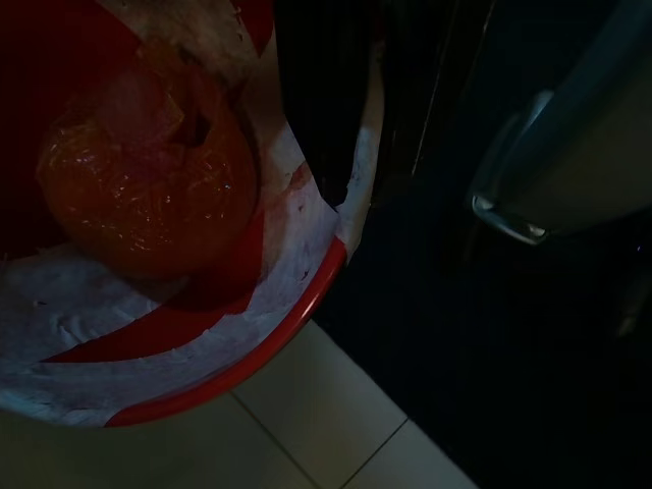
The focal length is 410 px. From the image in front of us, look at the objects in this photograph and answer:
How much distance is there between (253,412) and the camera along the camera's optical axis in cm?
59.6

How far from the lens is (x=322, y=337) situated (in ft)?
1.89

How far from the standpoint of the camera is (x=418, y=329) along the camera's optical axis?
54.3cm

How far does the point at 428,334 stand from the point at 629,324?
23.6cm

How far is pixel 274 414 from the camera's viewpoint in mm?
588

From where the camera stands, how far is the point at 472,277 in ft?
1.74

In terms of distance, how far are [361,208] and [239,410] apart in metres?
0.60

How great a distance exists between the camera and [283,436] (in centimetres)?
58.2

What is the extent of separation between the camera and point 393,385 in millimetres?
546

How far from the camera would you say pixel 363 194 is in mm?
73

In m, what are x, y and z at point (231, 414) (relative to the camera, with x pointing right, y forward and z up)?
(-0.142, 0.603, -0.244)

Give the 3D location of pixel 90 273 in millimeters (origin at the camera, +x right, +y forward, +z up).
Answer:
(-110, 186, -10)

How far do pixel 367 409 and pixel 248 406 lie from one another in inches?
7.03

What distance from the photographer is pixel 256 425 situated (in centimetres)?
59.3

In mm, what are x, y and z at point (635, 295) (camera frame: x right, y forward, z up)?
(370, 479, -53)
